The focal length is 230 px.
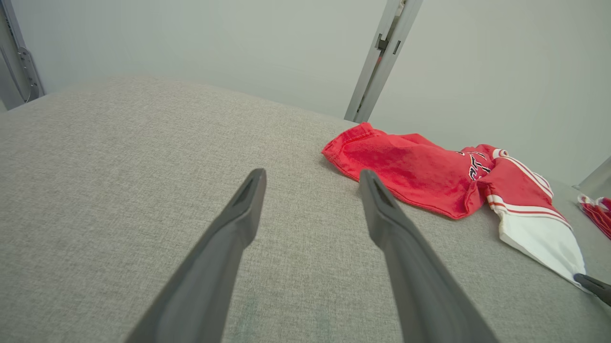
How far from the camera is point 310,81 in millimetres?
675

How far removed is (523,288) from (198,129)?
1.265ft

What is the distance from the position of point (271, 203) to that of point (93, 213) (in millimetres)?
139

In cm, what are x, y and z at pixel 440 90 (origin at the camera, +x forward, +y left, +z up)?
(68.3, -40.1, 21.9)

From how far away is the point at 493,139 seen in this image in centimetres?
77.3

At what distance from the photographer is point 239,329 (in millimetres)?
142

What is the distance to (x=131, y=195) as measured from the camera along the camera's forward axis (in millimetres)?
191

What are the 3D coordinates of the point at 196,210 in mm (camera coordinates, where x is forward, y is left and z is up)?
(195, 92, -39)

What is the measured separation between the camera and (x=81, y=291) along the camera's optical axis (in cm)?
13.5

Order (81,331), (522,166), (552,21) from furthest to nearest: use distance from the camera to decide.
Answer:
(552,21)
(522,166)
(81,331)

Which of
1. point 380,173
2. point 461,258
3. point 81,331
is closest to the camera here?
point 81,331

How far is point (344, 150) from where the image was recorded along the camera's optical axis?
28.5cm

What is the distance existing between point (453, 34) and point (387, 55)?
6.76 inches

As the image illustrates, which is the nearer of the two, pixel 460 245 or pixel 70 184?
pixel 70 184

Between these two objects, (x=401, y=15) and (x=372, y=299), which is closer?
(x=372, y=299)

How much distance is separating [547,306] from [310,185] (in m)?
0.254

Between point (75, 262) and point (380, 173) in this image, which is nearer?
point (75, 262)

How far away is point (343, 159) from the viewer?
0.278 m

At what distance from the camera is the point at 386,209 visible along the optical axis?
8.1cm

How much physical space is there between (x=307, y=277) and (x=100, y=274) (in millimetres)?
139

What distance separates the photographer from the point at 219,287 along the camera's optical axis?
0.204ft

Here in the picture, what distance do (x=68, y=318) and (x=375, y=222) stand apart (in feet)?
0.597

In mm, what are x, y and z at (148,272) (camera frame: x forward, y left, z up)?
(153, 106, -73)
